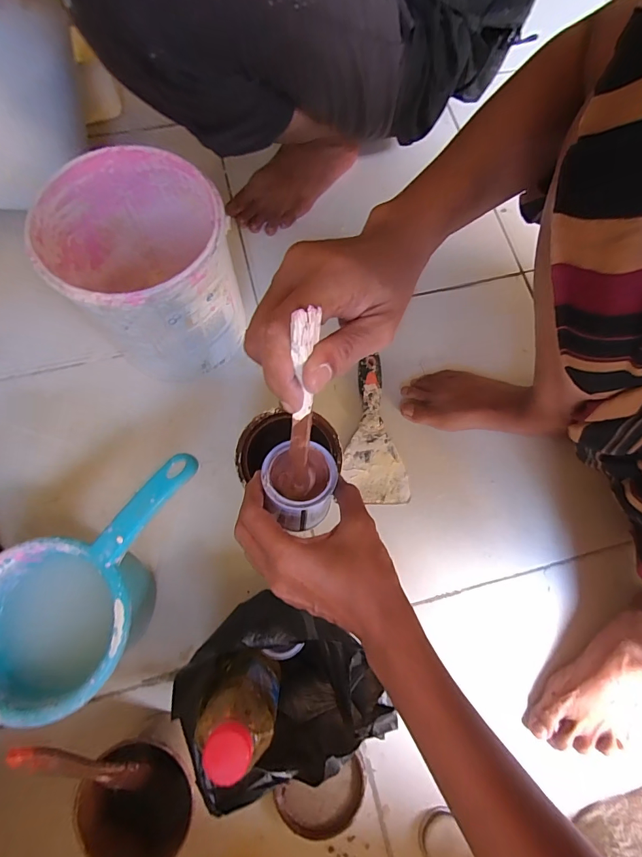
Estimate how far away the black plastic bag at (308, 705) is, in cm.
37.2
